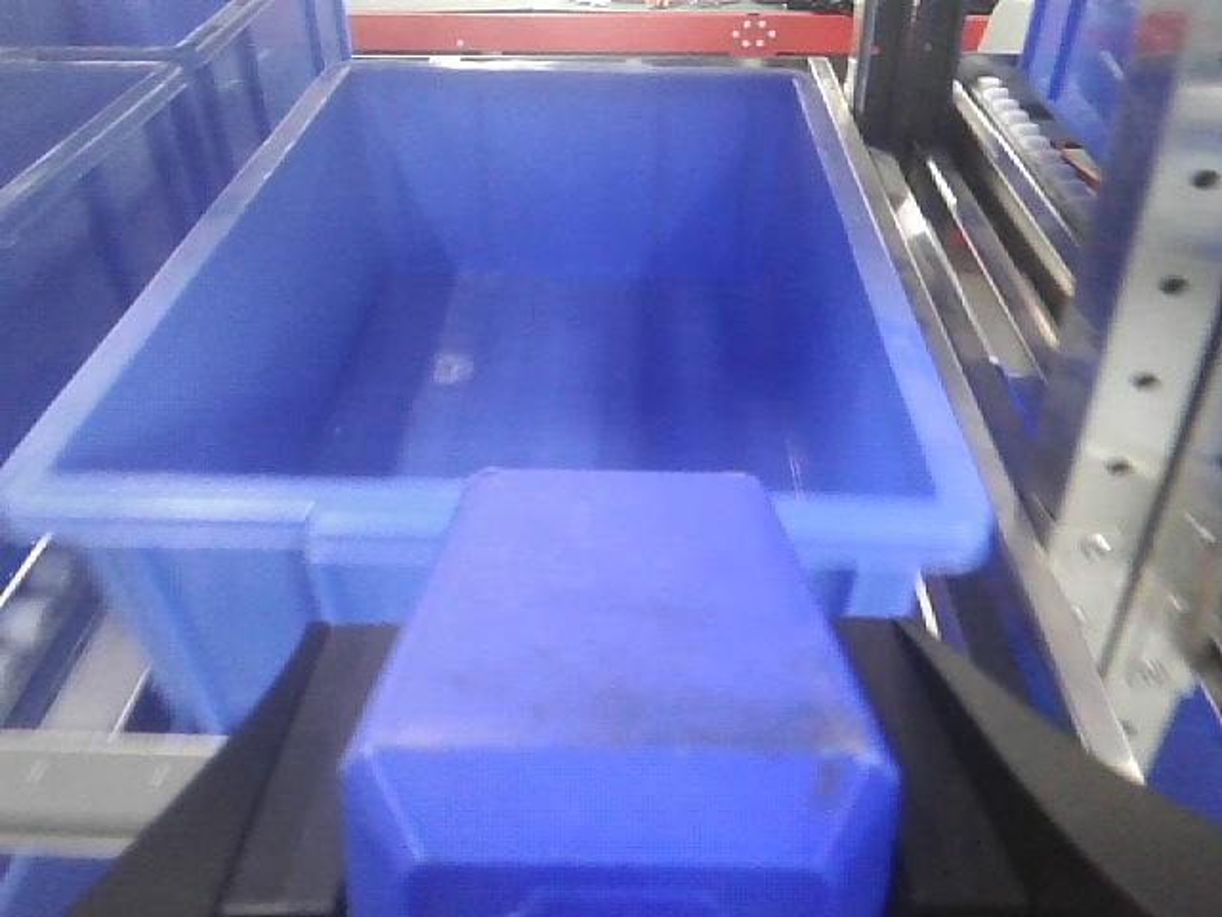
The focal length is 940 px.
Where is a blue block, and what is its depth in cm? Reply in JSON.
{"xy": [621, 669], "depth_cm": 7.8}
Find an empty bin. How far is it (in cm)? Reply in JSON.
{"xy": [115, 480], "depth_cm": 34.5}
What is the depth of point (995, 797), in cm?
7.9
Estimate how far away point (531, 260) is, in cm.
75.7
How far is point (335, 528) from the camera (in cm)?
32.6
